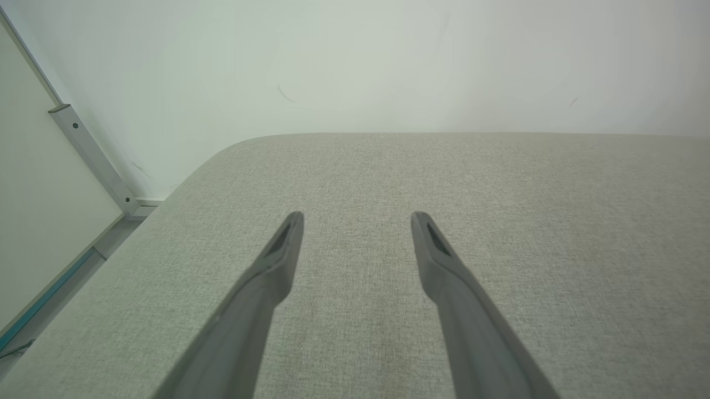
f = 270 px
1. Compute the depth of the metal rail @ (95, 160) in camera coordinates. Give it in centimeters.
61.3
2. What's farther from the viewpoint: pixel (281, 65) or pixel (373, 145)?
pixel (281, 65)
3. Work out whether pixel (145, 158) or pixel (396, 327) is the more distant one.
pixel (145, 158)
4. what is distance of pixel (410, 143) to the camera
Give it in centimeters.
36.5
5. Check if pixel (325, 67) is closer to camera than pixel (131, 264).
Nope
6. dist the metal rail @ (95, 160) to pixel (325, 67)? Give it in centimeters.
59.0
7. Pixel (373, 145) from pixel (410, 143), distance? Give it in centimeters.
5.0
